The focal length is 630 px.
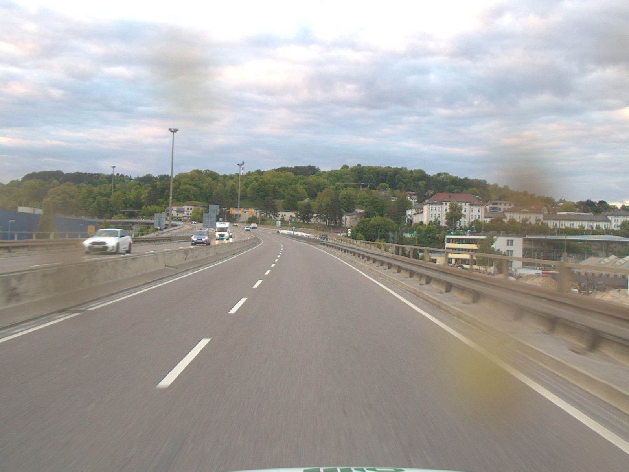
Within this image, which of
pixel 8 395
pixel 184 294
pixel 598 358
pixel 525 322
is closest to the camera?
pixel 8 395

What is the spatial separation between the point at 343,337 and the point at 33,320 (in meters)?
5.48

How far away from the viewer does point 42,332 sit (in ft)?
31.8

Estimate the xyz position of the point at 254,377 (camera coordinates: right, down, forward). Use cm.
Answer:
(-63, 141, 665)

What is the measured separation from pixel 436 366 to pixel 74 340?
5.04 m

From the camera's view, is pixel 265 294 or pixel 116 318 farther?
pixel 265 294

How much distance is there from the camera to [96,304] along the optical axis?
1360 cm

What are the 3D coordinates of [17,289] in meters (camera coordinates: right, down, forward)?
(-5.59, 0.96, 12.00)

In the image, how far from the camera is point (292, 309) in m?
12.8

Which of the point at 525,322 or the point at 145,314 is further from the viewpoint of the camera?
the point at 145,314

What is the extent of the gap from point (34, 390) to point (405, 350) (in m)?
4.51

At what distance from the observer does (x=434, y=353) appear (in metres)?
8.22

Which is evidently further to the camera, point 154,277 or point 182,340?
point 154,277

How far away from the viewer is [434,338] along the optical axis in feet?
31.0

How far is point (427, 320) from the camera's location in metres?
11.3

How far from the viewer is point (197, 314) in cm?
1194

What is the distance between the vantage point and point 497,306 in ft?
38.3

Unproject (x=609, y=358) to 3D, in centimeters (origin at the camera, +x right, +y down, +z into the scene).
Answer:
(330, 130, 707)

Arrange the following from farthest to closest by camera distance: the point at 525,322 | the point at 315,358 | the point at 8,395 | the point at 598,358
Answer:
the point at 525,322, the point at 315,358, the point at 598,358, the point at 8,395

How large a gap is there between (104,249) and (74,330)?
28.5 metres

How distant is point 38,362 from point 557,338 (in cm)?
656

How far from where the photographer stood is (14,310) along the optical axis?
11.4 m

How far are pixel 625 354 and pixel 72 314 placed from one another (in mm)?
9390
